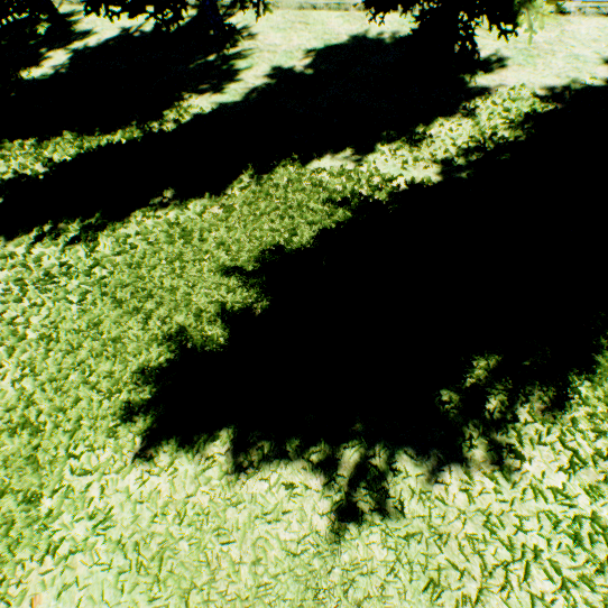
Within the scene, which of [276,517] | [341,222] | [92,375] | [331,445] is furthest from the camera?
[341,222]

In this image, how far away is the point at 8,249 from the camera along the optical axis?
530 centimetres

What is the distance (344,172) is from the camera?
203 inches

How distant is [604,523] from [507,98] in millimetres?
6105

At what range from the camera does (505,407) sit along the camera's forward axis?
3114 millimetres

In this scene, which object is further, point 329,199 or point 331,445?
point 329,199

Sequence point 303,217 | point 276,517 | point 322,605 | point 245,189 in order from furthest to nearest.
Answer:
point 245,189 → point 303,217 → point 276,517 → point 322,605

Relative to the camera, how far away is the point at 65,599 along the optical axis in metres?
2.96

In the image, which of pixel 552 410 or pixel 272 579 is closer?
pixel 272 579

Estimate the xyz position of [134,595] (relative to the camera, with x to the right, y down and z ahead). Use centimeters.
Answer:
(-125, 216, 292)

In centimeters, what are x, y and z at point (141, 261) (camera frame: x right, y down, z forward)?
(-206, -57, 473)

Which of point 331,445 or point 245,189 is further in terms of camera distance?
point 245,189

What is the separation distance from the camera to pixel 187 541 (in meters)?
3.01

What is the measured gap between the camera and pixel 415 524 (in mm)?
2823

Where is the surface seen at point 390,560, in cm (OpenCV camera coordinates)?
(65, 187, 273)

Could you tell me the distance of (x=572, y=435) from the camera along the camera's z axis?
289cm

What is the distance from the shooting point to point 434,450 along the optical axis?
10.1ft

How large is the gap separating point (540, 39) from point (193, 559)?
30.8 ft

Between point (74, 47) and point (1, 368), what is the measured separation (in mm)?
9900

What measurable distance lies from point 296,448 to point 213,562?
1004 mm

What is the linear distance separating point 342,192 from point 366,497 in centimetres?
368

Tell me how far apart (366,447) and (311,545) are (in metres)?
0.83

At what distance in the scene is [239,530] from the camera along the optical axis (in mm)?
3017
